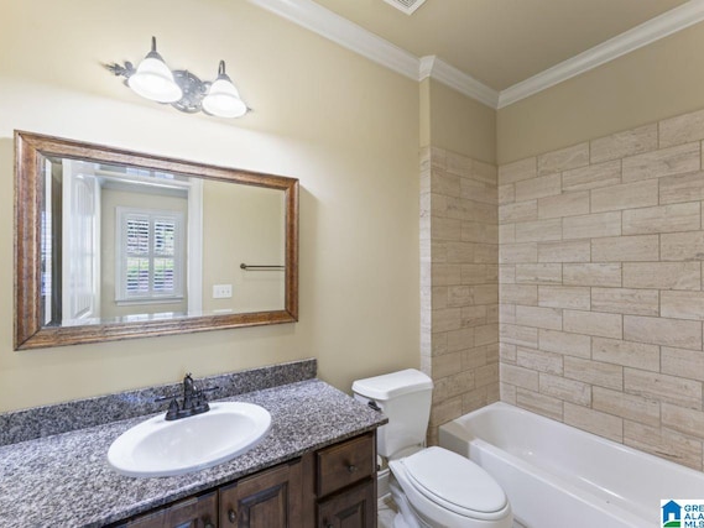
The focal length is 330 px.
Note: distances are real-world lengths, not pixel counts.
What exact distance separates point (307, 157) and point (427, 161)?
89 centimetres

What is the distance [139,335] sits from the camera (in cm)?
127

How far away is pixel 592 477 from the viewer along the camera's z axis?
2.11 meters

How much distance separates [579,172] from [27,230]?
2936 millimetres

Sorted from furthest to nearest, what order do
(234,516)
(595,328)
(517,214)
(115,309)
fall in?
(517,214)
(595,328)
(115,309)
(234,516)

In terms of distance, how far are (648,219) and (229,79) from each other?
2397 millimetres

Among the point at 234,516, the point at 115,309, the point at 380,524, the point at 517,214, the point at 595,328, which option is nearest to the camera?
the point at 234,516

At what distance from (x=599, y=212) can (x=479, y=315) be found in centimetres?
102

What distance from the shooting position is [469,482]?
1.52 m

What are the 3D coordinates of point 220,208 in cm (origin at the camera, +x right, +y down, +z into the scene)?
(-61, -26, 150)

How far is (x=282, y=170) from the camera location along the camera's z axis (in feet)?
5.44

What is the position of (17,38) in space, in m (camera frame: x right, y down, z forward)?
(-1.16, -0.78, 1.09)

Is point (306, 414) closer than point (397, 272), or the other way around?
point (306, 414)

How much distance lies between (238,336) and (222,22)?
1466 millimetres

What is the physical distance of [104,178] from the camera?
1234 millimetres

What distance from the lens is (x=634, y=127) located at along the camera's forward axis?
6.74 ft

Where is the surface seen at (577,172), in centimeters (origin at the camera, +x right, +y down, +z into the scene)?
(151, -62, 228)

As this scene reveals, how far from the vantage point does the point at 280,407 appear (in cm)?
137

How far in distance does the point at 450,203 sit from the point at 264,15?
1.56 meters

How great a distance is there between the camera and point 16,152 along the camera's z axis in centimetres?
106

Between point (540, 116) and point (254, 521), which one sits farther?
point (540, 116)

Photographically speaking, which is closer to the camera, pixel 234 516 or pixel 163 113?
pixel 234 516

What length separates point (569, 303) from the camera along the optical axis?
2306 millimetres
